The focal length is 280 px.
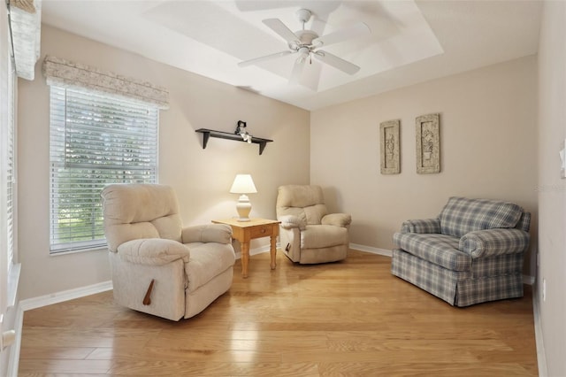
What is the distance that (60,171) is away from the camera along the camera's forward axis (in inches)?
97.8

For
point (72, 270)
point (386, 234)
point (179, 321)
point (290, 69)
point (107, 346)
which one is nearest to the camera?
point (107, 346)

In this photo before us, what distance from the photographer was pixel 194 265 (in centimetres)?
211

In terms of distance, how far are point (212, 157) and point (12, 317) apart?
2.35 metres

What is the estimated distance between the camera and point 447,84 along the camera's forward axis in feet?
11.4

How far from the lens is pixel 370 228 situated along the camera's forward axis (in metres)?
4.22

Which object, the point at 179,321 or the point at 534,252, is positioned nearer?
the point at 179,321

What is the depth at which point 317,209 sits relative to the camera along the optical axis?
14.1 feet

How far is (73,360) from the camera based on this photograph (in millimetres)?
1668

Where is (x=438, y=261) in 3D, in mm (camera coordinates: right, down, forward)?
(1381, 649, 2512)

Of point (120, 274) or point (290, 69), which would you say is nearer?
point (120, 274)

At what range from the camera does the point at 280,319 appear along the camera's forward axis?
2.15 m

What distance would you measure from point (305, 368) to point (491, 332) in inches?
54.1

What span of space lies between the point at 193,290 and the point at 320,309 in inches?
40.8

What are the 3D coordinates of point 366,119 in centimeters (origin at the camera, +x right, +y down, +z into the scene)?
(126, -105, 425)

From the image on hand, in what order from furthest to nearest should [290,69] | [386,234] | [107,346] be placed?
[386,234] → [290,69] → [107,346]

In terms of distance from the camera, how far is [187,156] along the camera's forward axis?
11.0 ft

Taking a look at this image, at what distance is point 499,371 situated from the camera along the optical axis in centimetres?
158

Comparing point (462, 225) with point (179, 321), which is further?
point (462, 225)

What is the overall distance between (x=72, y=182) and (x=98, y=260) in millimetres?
766

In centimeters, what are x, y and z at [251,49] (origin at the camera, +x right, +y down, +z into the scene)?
(-32, -143, 290)

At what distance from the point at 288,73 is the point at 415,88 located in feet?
5.61

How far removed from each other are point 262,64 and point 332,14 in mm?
1072
